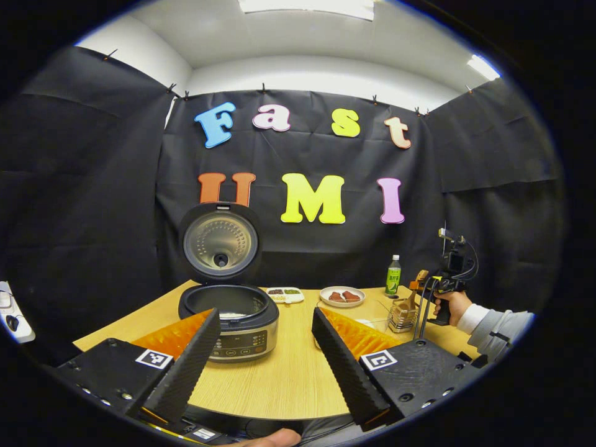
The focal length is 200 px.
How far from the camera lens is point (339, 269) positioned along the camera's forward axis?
103.4 centimetres

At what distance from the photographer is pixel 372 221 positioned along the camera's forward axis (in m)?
1.050

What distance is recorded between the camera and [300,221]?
1037 mm

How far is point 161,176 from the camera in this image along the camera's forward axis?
88.8cm

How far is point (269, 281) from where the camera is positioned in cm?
99.6

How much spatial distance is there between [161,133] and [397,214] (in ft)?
4.872

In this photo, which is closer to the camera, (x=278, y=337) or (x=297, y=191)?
(x=278, y=337)

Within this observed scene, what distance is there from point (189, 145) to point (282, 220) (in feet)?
2.485

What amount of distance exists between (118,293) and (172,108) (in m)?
1.306

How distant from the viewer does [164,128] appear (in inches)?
34.79

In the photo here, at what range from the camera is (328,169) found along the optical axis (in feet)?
3.507

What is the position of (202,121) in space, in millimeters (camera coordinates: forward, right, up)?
(966, -571, 723)

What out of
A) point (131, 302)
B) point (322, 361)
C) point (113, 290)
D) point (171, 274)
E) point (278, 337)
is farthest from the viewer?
point (171, 274)

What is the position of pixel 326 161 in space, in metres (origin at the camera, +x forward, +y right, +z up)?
(1.067, 0.167, 0.396)

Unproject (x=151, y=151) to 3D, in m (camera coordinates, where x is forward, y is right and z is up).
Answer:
(0.811, -0.801, 0.467)

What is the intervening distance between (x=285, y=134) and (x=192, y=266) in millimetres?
948

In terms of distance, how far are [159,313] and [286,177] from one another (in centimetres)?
92.7

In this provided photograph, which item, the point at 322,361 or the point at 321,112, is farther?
the point at 321,112

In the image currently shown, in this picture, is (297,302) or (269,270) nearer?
(297,302)

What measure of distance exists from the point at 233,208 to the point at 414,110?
1.648 metres

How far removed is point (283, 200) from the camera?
1.032 meters

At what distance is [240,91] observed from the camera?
1.000 m

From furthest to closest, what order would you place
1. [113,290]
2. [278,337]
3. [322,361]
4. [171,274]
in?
1. [171,274]
2. [113,290]
3. [278,337]
4. [322,361]
